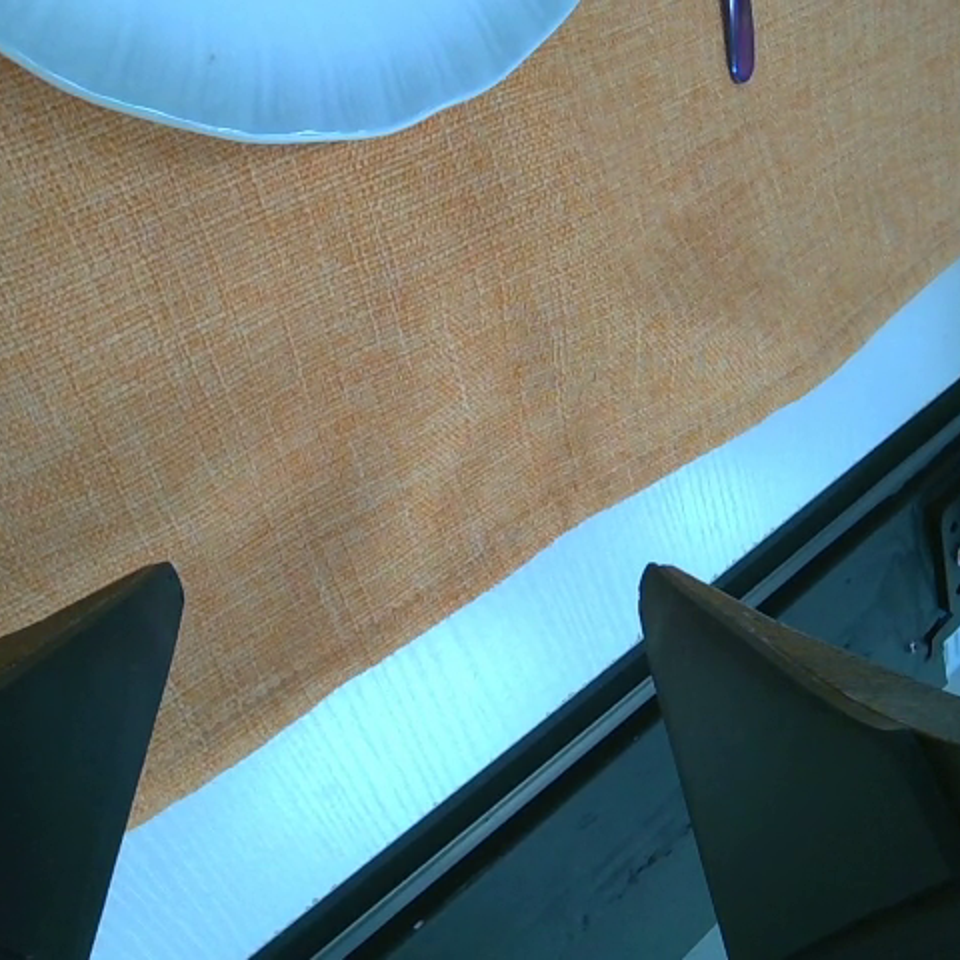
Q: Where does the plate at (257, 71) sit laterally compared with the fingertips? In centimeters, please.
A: Best guess: 3.0 centimeters left.
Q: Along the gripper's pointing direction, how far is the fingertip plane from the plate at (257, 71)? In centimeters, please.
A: 8.1 centimeters along the approach axis.
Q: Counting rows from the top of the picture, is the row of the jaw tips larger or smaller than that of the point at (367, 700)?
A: The row number is smaller for the jaw tips.
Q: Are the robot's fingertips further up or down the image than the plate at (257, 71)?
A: In the image, the robot's fingertips appear further down.
